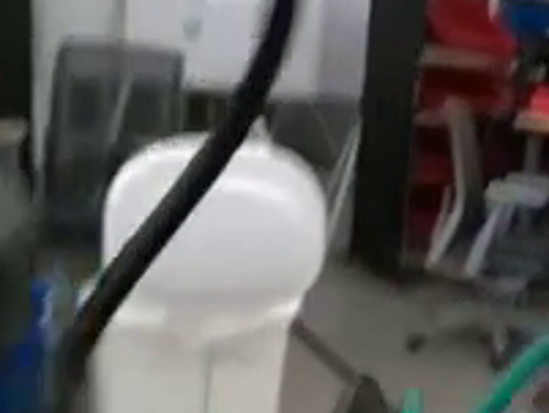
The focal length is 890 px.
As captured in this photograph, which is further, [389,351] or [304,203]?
[389,351]

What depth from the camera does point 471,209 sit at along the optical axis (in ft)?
11.69

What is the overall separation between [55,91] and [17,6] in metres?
0.48

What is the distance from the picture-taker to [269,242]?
181.1 centimetres

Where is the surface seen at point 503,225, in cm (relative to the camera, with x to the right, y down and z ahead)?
(92.3, 7.3, 350.2)

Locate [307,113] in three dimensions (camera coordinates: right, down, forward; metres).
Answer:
(0.210, -0.528, 5.239)

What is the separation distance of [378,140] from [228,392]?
300.8 cm

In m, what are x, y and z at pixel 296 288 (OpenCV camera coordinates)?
(0.052, 0.173, 1.903)

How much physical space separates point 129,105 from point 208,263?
2.17 m

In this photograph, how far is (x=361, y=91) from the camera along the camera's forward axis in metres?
5.08

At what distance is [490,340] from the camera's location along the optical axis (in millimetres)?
3500

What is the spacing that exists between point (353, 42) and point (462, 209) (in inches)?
79.05

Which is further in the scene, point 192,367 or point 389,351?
point 389,351

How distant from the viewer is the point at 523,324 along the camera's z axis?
3548mm

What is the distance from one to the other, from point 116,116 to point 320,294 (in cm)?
128.5

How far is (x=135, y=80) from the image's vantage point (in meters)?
3.85

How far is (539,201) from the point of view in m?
3.42

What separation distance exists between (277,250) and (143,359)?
0.35 metres

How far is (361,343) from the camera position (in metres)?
3.64

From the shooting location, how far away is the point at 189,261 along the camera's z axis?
178.0cm
